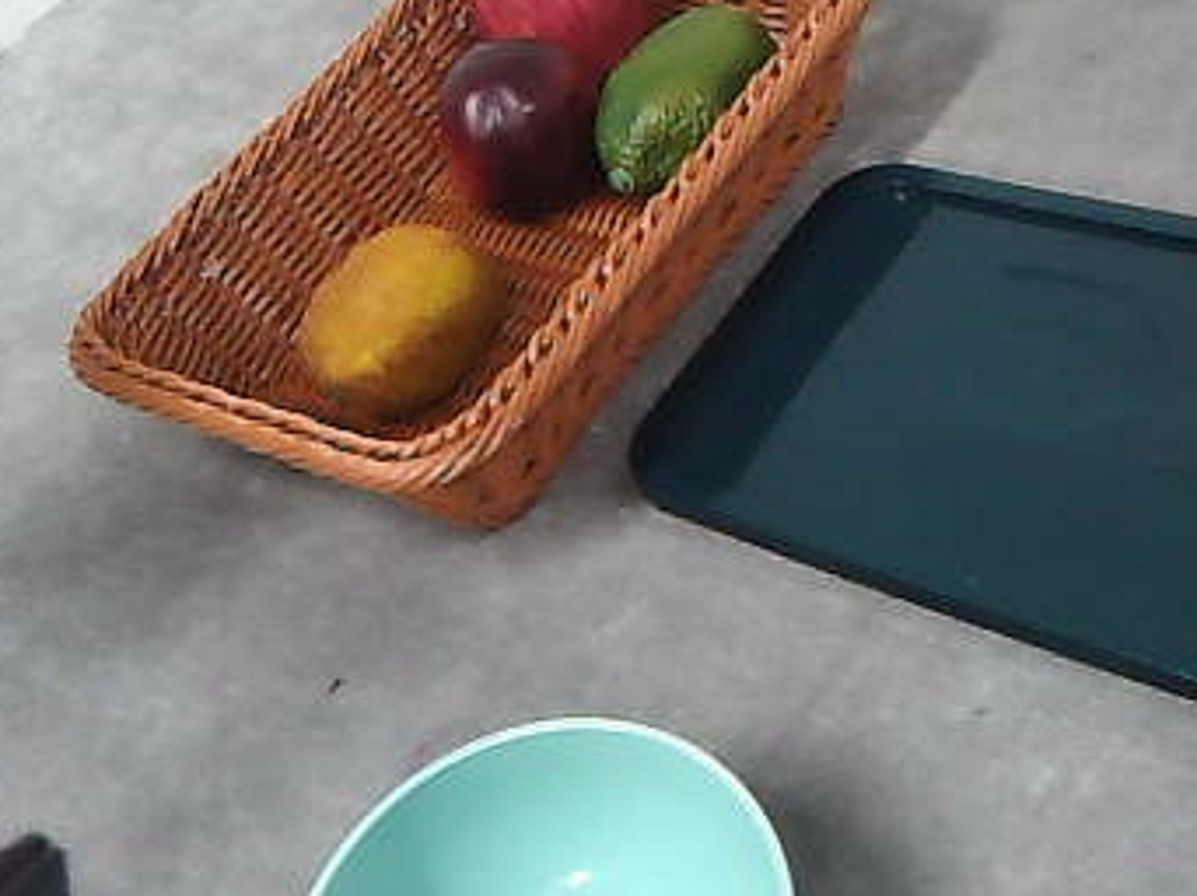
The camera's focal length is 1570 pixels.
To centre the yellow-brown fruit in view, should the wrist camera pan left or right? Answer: left
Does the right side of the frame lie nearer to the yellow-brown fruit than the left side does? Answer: no
